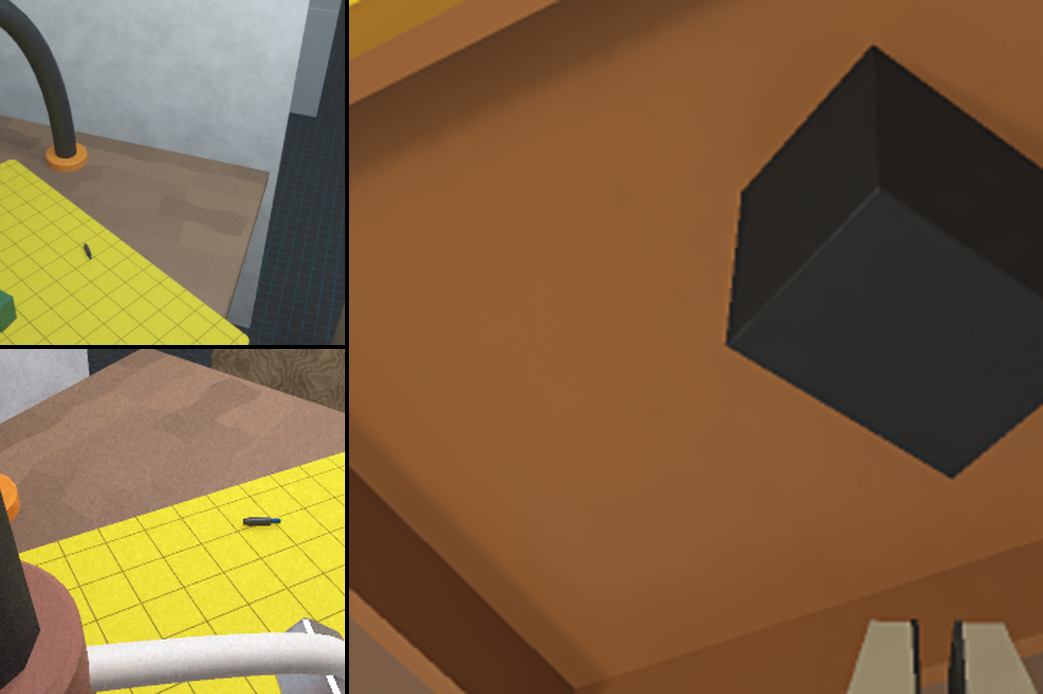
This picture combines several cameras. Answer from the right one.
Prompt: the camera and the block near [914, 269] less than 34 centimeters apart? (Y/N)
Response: Y

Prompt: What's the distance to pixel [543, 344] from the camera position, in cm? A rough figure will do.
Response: 22 centimeters

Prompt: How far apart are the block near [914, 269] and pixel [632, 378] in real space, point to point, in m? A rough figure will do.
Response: 0.08 meters

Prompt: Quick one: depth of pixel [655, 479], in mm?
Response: 240 millimeters

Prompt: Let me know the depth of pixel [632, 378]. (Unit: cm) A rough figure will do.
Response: 23 centimeters

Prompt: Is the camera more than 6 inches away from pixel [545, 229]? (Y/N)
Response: Y

